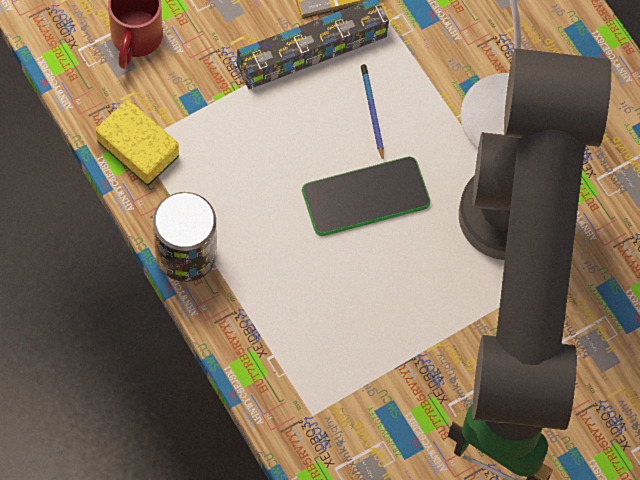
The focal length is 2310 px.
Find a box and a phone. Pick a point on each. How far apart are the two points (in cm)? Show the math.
Box: at (312, 43), depth ≈ 284.2 cm
Phone: at (365, 196), depth ≈ 280.8 cm
Gap across the image ≈ 20.0 cm
Depth gap = 284.2 - 280.8 = 3.4 cm
Total distance = √(gap across the image² + depth gap²) = √(20.0² + 3.4²) = 20.3 cm
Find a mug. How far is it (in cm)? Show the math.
Position in the image: (135, 27)
Edge pixels: (111, 34), (162, 32)
Span in the image = √((162 - 111)² + (34 - 32)²) = 51 px
True span ≈ 6.3 cm
Distance from the camera = focal length · true span / span in the image = 2310 · 6.3 / 51 = 285.4 cm
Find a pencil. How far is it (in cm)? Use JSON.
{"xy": [372, 110], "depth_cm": 285.3}
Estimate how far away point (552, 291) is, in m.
2.33
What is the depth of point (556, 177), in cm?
230.0
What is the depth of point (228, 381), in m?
2.72
